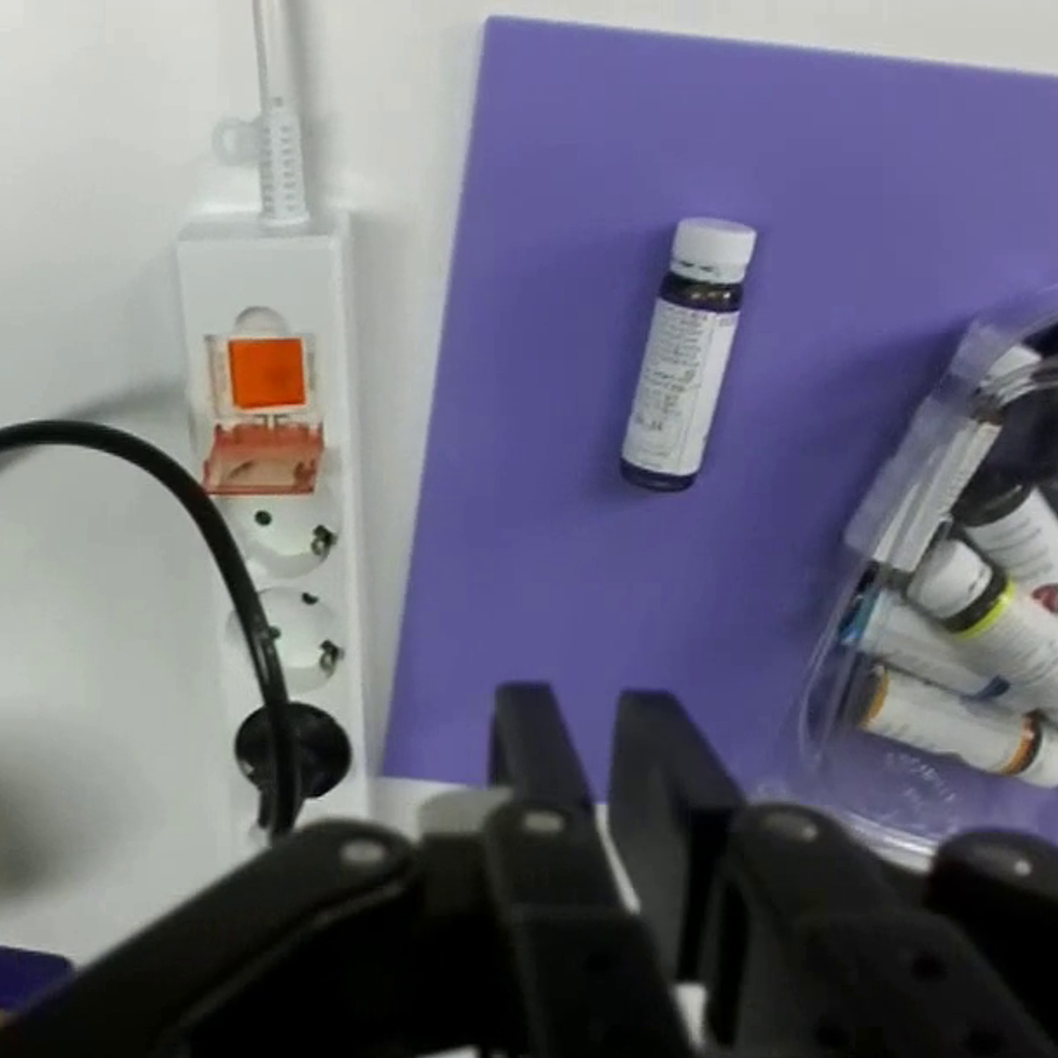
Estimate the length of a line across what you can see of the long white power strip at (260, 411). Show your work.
True size ≈ 4.8 cm
Endpoints: (195, 415), (356, 407)
Size in pixels = √((356 − 195)² + (415 − 407)²) = 161 px
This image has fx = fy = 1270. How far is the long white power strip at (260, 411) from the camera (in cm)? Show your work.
Depth = focal length × true size / size in pixels = 1270 × 4.8 / 161 = 37.9 cm
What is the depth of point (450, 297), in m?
0.391
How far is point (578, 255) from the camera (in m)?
0.381
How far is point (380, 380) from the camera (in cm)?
40.6
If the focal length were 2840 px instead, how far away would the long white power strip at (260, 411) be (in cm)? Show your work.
Depth = focal length × true size / size in pixels = 2840 × 4.8 / 161 = 84.7 cm
